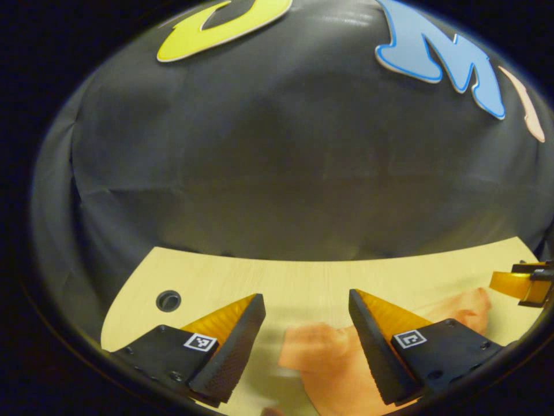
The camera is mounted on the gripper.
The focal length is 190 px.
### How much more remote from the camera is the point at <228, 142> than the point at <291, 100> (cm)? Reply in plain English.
Depth-wise, the point at <228, 142> exceeds the point at <291, 100> by 4.2 cm.

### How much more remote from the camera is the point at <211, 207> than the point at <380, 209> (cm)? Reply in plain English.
Depth-wise, the point at <211, 207> exceeds the point at <380, 209> by 4.2 cm.

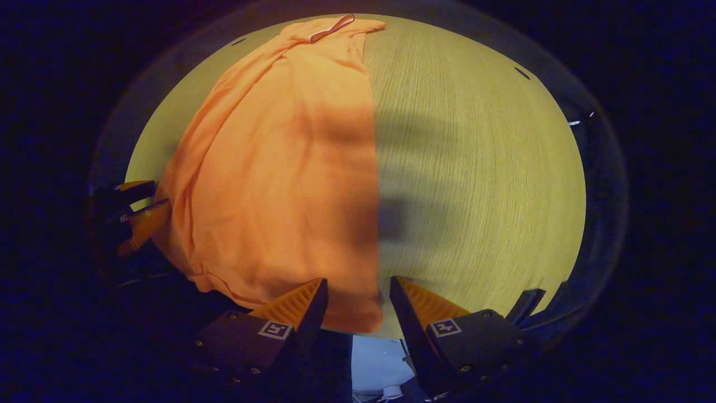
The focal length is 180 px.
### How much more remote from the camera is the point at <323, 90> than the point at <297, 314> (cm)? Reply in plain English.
Depth-wise, the point at <323, 90> exceeds the point at <297, 314> by 6.3 cm.

